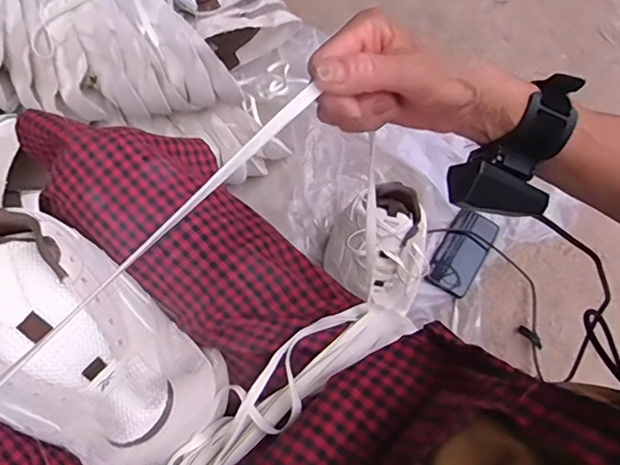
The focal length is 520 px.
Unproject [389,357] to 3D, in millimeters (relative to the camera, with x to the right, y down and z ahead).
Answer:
(57, 90, 372)

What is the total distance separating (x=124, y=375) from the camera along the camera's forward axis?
0.38 meters

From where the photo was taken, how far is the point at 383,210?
0.79 metres

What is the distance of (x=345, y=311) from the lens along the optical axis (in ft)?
1.41

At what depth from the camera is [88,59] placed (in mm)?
743

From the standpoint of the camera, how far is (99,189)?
41.9cm

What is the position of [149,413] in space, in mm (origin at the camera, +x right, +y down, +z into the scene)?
(-114, 129, 371)

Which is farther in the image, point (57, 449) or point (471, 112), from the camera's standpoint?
point (57, 449)

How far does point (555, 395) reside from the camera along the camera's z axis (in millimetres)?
262

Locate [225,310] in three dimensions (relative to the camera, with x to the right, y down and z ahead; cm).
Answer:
(-6.8, 6.3, 41.8)

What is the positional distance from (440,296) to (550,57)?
604 mm

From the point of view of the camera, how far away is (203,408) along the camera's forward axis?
392 mm

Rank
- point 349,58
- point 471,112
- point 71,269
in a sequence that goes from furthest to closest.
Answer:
point 71,269, point 471,112, point 349,58

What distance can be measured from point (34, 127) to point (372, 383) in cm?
35.7

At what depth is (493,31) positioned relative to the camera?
1108 millimetres

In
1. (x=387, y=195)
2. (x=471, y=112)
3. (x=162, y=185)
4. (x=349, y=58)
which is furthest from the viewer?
(x=387, y=195)

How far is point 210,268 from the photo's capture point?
41.4 cm

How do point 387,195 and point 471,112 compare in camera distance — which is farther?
point 387,195

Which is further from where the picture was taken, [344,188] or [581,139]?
[344,188]

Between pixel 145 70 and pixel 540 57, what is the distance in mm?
816

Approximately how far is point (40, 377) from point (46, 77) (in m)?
0.52

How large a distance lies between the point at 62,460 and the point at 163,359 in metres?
0.10

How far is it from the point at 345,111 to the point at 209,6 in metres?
0.70
